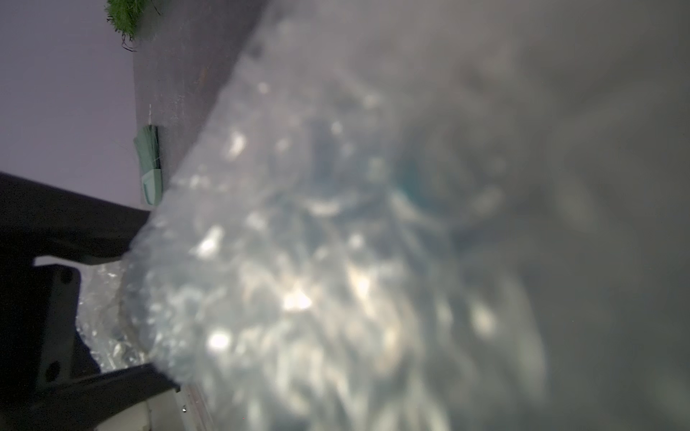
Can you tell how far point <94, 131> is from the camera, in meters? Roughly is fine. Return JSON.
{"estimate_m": 0.48}

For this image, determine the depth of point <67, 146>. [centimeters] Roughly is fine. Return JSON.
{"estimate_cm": 46}

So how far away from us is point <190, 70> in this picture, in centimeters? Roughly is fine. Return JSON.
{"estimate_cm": 23}

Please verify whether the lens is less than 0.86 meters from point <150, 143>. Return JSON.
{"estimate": true}

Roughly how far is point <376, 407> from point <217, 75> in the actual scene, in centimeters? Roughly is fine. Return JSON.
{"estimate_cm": 22}

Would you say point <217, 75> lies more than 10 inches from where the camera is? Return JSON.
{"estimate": false}

